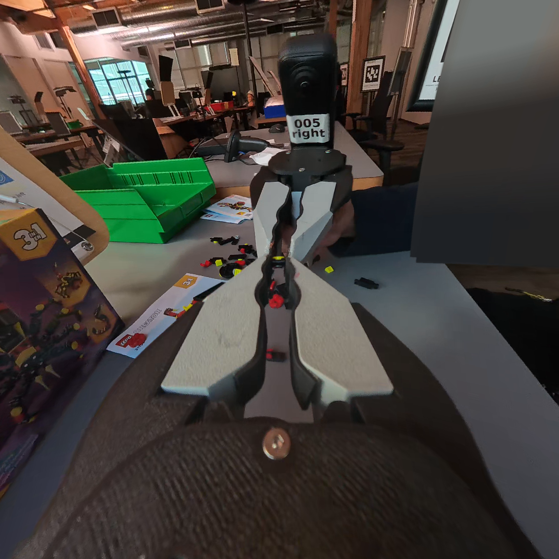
I want to know how far point [198, 254] is from the camera. Answer in a sentence.
Answer:
Measured from the camera, point [198, 254] is 0.384 m away.
What depth does the camera see point [549, 408] at? Answer in a sentence.
Answer:
Judging by eye, point [549, 408] is 0.165 m from the camera.
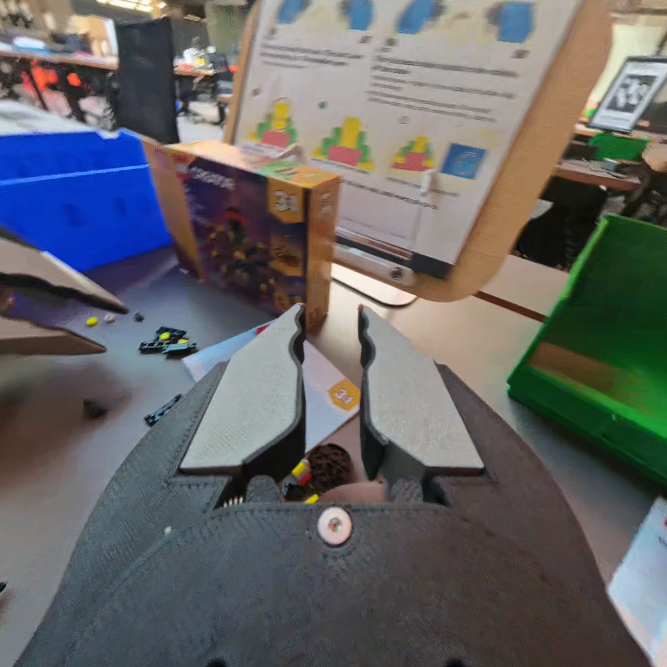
I want to know how far point [395, 419] is from the camera. Answer in a sentence.
Answer:
Measured from the camera, point [395, 419] is 0.075 m away.
What depth does the camera see point [2, 107] at? Answer in a sentence.
Answer:
Judging by eye, point [2, 107] is 1.164 m from the camera.
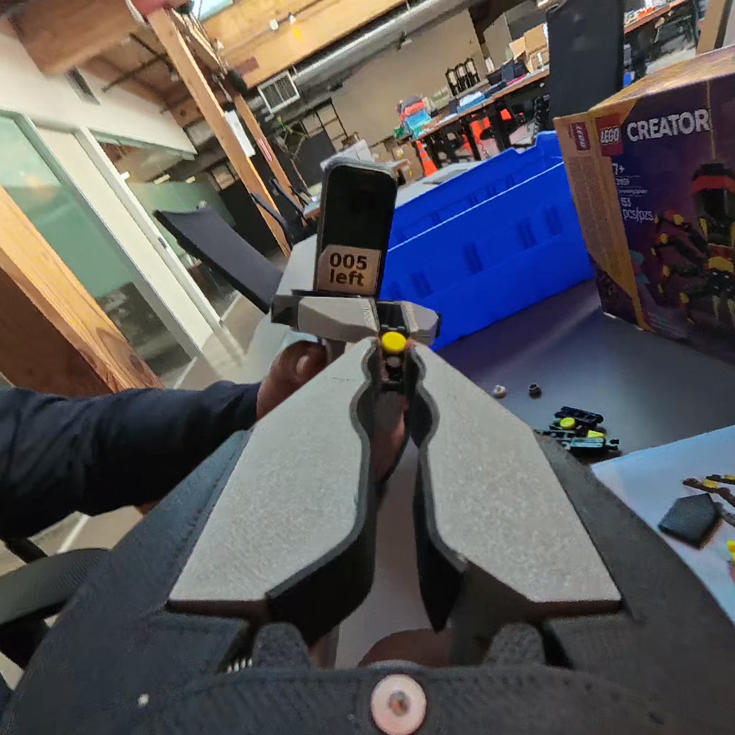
I want to know how far point [86, 357] is from the camera. Answer in a sentence.
Answer:
Measured from the camera, point [86, 357] is 1.002 m away.
What depth does the camera see point [342, 260] at? Answer in a sentence.
Answer:
Judging by eye, point [342, 260] is 0.302 m from the camera.
